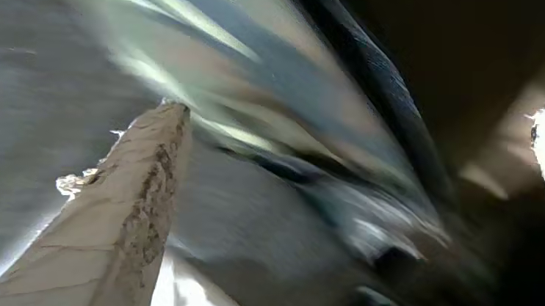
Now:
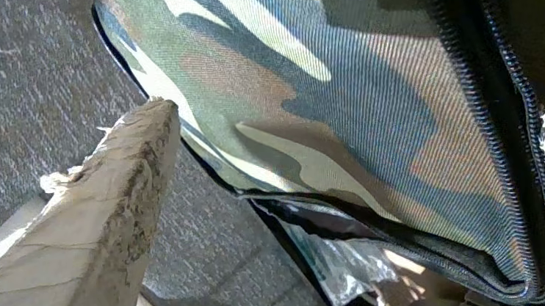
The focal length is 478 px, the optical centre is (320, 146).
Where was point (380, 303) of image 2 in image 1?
[408, 249]
